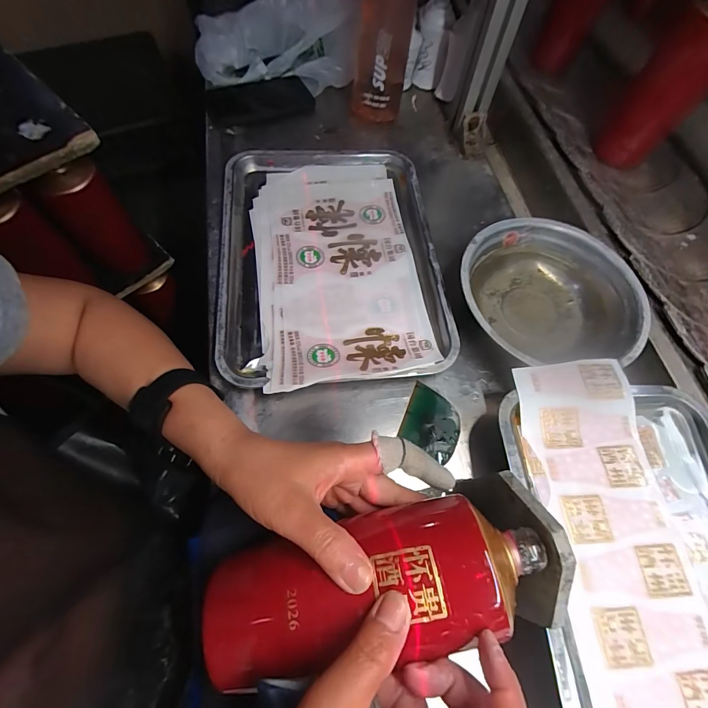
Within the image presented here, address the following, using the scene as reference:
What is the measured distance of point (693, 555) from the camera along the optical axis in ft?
0.95

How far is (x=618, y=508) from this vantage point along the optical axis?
0.30m

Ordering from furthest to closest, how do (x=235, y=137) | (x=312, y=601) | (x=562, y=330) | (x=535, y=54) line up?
(x=535, y=54)
(x=235, y=137)
(x=562, y=330)
(x=312, y=601)

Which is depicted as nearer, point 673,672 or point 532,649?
point 673,672

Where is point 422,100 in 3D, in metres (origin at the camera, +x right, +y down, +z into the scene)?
(0.122, -0.449, 0.632)

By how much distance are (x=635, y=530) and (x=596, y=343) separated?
0.20 m

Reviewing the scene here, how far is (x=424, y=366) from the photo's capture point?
1.224 ft

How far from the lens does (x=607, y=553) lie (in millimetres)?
287

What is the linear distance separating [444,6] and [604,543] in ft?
2.49

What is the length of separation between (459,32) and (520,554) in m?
0.71

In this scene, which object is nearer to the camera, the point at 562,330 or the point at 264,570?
the point at 264,570

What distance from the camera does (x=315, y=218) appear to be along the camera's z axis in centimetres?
46.5

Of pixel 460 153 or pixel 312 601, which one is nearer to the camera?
pixel 312 601

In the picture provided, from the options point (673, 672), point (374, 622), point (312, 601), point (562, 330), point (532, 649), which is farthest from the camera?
point (562, 330)

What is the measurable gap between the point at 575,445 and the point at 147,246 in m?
0.69

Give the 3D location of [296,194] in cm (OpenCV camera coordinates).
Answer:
(-7.7, -21.5, 48.2)

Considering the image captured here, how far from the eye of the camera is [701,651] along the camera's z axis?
264 mm

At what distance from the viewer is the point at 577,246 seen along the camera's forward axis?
44.1 cm

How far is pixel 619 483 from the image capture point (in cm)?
31.4

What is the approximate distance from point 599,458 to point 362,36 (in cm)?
63.0

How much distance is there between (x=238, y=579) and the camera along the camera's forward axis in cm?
22.9

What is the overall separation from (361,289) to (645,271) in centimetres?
35.4

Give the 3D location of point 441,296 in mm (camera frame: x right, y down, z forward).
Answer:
(101, -66, 416)
